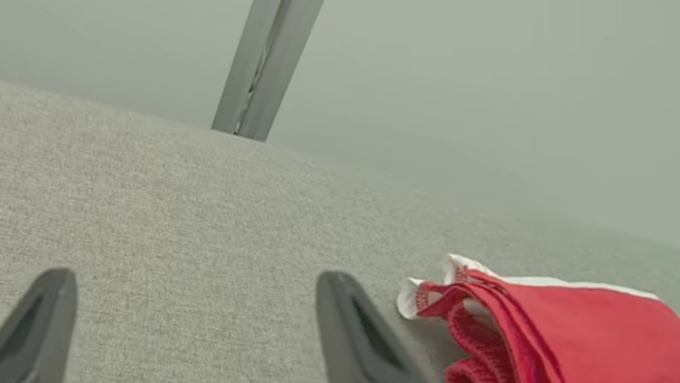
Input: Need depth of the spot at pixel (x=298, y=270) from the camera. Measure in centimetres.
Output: 31.0
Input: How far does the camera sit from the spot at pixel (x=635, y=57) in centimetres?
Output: 89.7
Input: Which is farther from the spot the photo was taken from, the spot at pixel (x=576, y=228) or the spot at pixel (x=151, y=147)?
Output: spot at pixel (x=576, y=228)
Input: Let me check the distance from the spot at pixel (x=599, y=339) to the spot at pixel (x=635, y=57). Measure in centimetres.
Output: 71.8
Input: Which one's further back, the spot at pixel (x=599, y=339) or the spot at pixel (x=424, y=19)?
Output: spot at pixel (x=424, y=19)
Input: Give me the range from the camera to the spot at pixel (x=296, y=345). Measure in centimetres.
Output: 25.9
